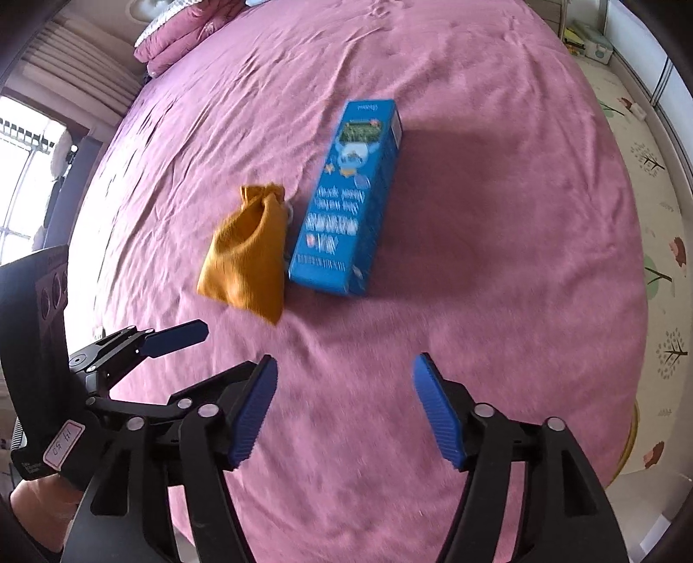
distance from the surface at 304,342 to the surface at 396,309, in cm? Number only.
8.3

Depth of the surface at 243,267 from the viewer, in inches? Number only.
8.0

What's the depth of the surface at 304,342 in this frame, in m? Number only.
0.224

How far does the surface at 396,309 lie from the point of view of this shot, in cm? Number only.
20.1

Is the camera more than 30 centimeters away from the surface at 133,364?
No

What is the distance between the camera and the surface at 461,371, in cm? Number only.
17.6

